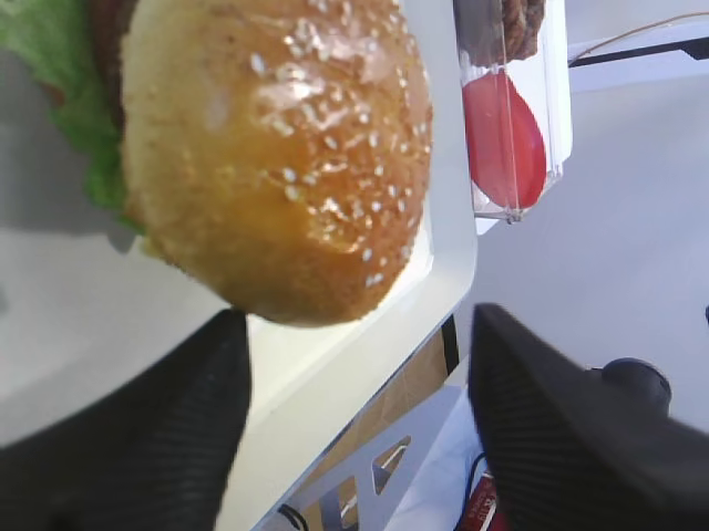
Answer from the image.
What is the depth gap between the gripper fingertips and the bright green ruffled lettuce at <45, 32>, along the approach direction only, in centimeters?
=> Approx. 1.3 centimeters.
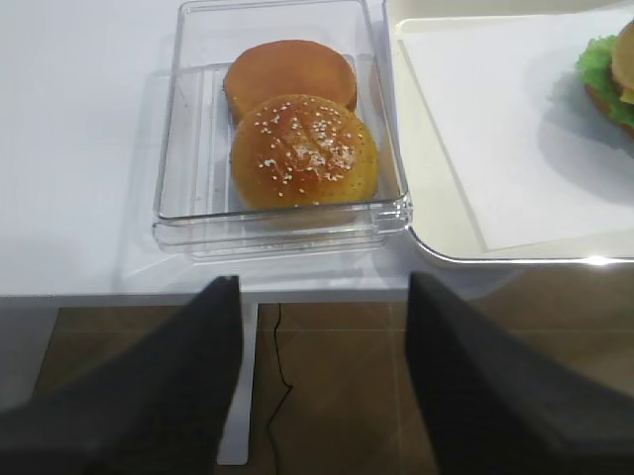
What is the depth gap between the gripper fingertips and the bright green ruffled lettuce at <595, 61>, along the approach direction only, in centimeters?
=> Approx. 24.8 centimeters.
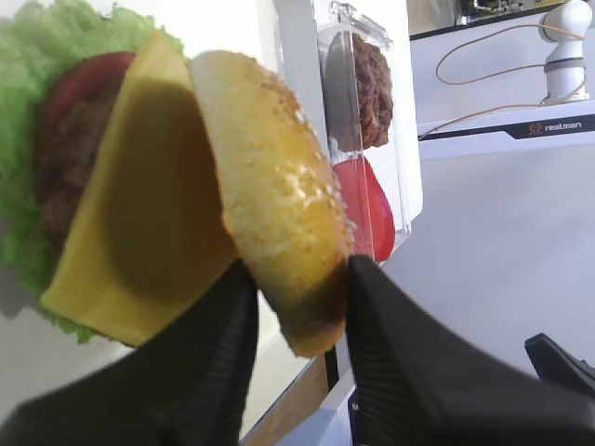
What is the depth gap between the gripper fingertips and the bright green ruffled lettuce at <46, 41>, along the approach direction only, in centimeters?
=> Approx. 3.7 centimeters.
